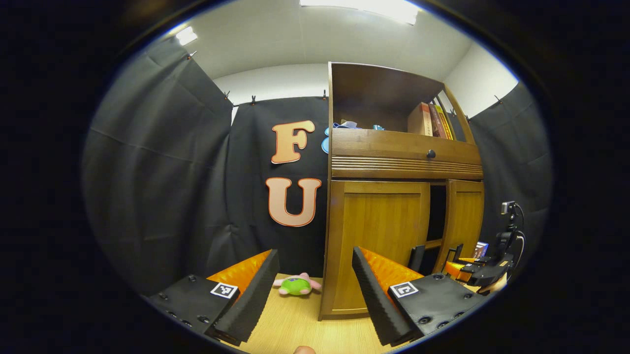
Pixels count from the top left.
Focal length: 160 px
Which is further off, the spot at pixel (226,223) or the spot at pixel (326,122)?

The spot at pixel (326,122)

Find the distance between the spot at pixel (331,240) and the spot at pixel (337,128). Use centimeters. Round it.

32 centimetres

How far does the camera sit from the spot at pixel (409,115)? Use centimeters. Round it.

68 centimetres

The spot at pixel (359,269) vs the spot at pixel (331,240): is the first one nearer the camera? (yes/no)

Yes

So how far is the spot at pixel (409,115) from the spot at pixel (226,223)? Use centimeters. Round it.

125 centimetres

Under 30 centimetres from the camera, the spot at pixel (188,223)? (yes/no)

No

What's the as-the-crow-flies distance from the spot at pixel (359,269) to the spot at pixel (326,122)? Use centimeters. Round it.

96 centimetres

